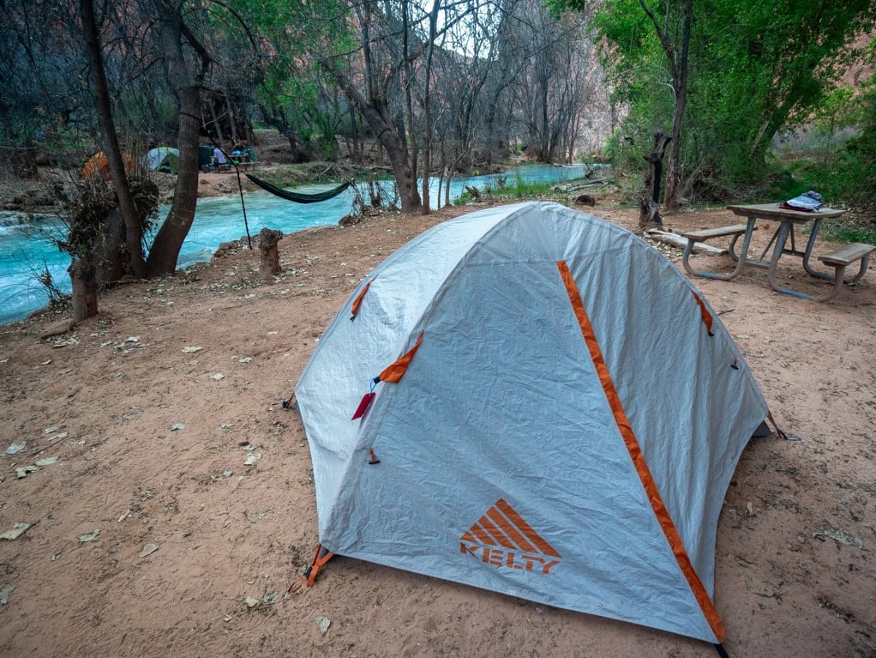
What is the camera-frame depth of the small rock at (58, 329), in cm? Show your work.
Edges: (40, 336), (75, 323)
True size across the line of sight ≈ 36.9 cm
Apparent size = √((75 - 40)² + (336 - 323)²) = 37 px
Focal length ≈ 470 px
Distance = focal length × true size / apparent size = 470 × 36.9 / 37 = 468.7 cm
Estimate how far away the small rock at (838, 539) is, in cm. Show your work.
Edges: (814, 533), (862, 544)
True size across the line of sight ≈ 23.2 cm
Apparent size = √((862 - 814)² + (544 - 533)²) = 49 px
Distance = focal length × true size / apparent size = 470 × 23.2 / 49 = 222.5 cm
